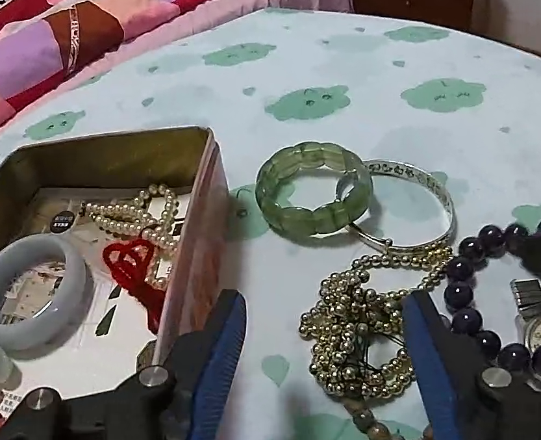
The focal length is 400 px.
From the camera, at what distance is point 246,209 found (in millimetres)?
226

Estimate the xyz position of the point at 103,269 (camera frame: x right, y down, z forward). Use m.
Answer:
(-0.091, 0.027, 0.203)

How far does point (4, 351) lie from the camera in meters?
0.16

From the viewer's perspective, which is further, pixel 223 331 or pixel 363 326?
pixel 363 326

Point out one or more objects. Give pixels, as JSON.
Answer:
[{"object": "open tin", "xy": [188, 165]}, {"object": "green stone bracelet", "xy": [315, 197]}, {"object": "silver bangle", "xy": [422, 204]}, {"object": "brown bead bracelet", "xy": [390, 438]}, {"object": "pale bangle", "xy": [29, 285]}]

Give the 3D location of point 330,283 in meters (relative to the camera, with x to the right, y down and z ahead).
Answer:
(0.027, 0.029, 0.178)

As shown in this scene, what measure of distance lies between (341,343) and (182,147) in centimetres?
13.7

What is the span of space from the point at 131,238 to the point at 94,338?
0.209 feet

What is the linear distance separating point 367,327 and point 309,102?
191mm

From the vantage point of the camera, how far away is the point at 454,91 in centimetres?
27.9

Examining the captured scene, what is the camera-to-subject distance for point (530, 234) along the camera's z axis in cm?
16.5

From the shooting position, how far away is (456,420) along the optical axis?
2.40 inches

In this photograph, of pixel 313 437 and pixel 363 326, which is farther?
pixel 363 326

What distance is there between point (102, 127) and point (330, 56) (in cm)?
21.2

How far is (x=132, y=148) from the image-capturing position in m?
0.22

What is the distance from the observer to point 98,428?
69 mm

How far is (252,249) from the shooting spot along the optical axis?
0.20 m
